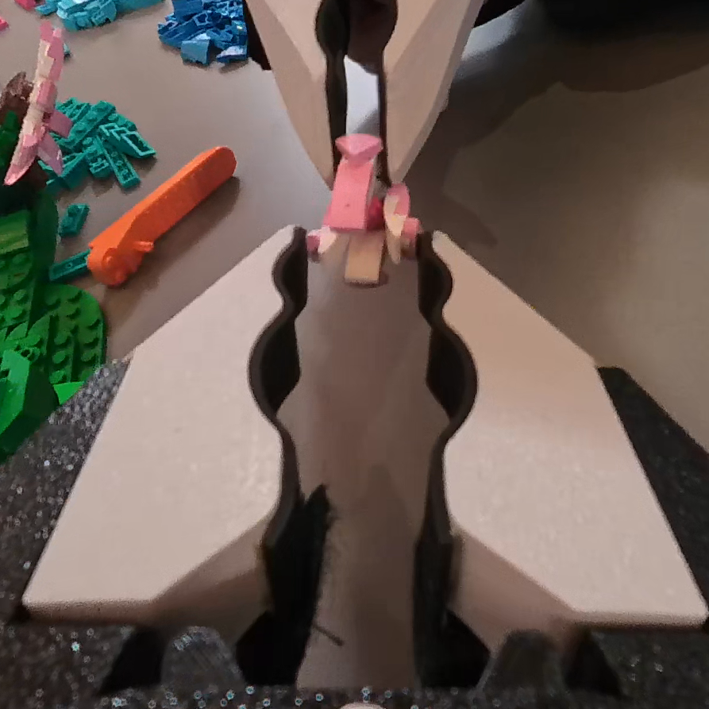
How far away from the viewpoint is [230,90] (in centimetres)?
29.8

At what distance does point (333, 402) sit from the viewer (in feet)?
0.641

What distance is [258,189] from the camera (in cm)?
25.4

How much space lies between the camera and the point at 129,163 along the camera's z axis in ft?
0.920

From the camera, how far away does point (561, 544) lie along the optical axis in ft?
0.233

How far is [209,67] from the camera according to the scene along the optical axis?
1.022ft

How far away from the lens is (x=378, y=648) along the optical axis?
0.517ft

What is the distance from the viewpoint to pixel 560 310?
0.197m

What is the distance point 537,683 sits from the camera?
0.195 feet
